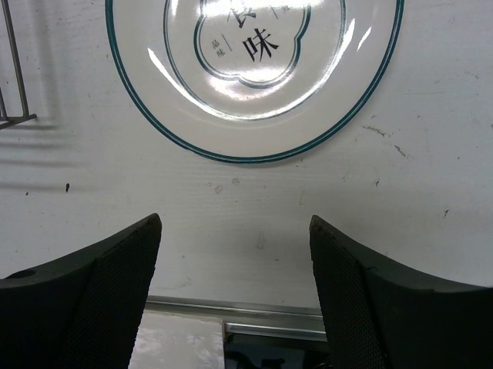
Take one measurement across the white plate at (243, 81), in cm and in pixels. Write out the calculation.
Physical size ≈ 16.5 cm
Opposite edges: (123, 81), (378, 81)
Apparent size = 378 − 123 = 255 px
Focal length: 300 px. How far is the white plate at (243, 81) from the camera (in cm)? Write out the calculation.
Depth = focal length × physical size ÷ apparent size = 300 × 16.5 ÷ 255 = 19.4 cm
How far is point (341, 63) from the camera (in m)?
0.185
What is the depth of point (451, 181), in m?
0.197
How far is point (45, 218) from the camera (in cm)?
26.8
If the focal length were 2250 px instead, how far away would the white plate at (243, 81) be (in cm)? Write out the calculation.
Depth = focal length × physical size ÷ apparent size = 2250 × 16.5 ÷ 255 = 145.6 cm
